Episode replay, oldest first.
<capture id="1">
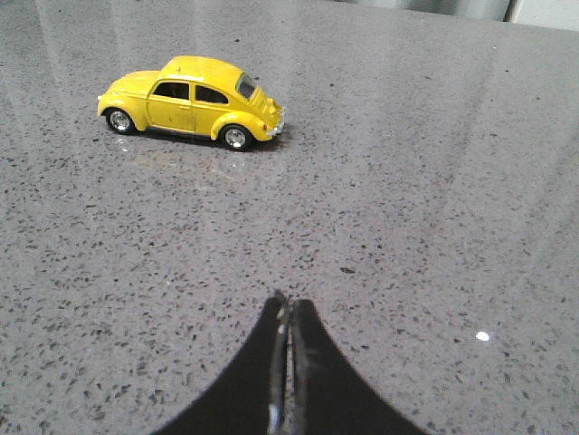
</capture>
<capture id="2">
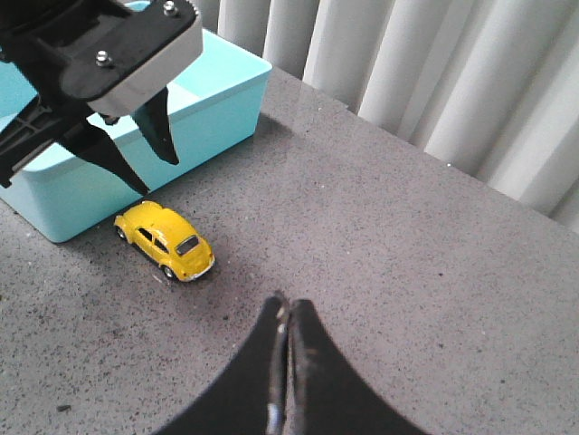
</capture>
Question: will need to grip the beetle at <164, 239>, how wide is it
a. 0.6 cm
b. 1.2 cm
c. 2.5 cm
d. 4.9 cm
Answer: d.

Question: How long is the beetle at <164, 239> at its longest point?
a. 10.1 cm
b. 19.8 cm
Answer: a.

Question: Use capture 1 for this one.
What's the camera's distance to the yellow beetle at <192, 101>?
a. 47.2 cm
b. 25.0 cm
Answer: b.

